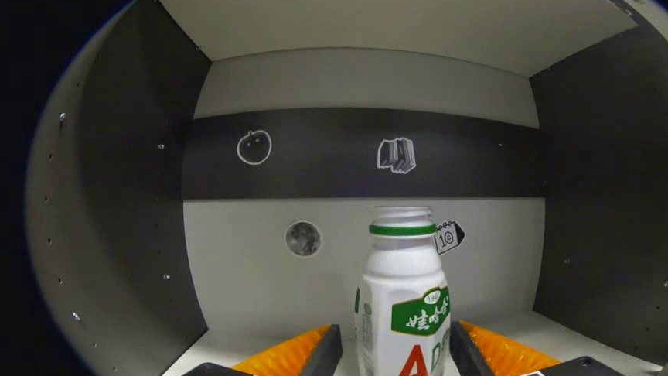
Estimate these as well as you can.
Prompt: Of the spot at pixel (339, 267) and the spot at pixel (496, 370), which has the smaller depth?
Response: The spot at pixel (496, 370)

Prompt: Say whether the spot at pixel (423, 320) sits closer to the lens than the spot at pixel (538, 267) does. Yes or no?
Response: Yes

Prompt: I'd like the distance from the camera to the spot at pixel (372, 208).
Response: 27.0 cm

Prompt: How far is the spot at pixel (486, 221) from where the picture was taken?
Response: 26.3 cm

Prompt: How far into the scene is the spot at pixel (356, 114), counting from the camera?
Response: 28.1 cm

